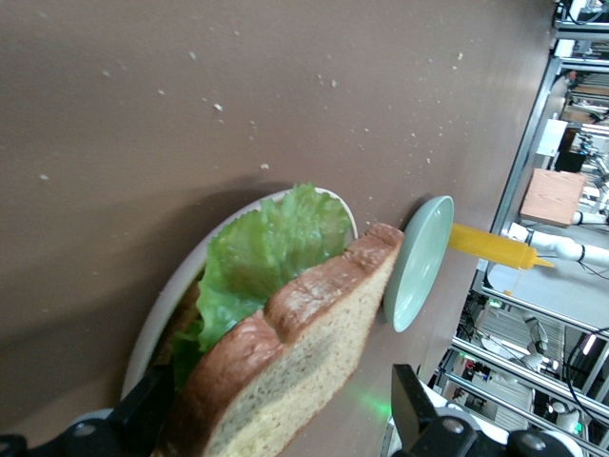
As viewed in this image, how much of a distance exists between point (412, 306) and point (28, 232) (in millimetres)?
519

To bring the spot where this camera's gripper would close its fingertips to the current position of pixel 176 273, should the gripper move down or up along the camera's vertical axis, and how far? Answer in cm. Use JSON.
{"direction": "up", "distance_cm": 4.4}

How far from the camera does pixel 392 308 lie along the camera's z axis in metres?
0.455

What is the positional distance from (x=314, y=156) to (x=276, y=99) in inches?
2.21

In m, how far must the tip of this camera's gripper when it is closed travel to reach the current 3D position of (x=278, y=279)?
0.041

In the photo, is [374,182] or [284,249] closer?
[284,249]

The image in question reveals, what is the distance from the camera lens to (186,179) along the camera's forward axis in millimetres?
168

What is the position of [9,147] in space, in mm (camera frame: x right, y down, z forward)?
(-91, -26, 111)

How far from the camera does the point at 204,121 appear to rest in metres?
0.166

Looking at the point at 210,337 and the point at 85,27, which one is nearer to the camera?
the point at 85,27

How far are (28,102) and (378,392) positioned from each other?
674 mm

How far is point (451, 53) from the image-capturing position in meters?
0.402

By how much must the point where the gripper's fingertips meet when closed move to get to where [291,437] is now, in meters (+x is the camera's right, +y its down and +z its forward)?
(0.002, 0.048, 0.033)

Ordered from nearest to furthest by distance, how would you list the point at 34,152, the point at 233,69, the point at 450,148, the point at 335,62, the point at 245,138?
the point at 34,152 < the point at 233,69 < the point at 245,138 < the point at 335,62 < the point at 450,148

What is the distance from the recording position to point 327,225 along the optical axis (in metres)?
0.200

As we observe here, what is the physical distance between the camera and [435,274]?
0.592 metres

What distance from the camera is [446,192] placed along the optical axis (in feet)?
1.943

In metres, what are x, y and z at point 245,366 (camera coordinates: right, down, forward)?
(-0.021, 0.044, 0.122)

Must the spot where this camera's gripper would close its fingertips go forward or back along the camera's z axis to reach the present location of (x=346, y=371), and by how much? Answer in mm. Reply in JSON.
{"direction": "forward", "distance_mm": 74}

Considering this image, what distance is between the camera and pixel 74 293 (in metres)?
0.142

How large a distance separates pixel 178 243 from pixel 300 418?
0.111 m

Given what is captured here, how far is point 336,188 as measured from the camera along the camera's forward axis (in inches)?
11.27

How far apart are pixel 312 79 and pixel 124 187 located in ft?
0.425

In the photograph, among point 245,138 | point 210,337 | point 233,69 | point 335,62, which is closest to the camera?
point 210,337

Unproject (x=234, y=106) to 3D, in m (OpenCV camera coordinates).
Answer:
(-0.035, -0.061, 0.178)

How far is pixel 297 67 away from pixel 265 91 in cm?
2.9

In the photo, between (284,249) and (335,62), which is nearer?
(284,249)
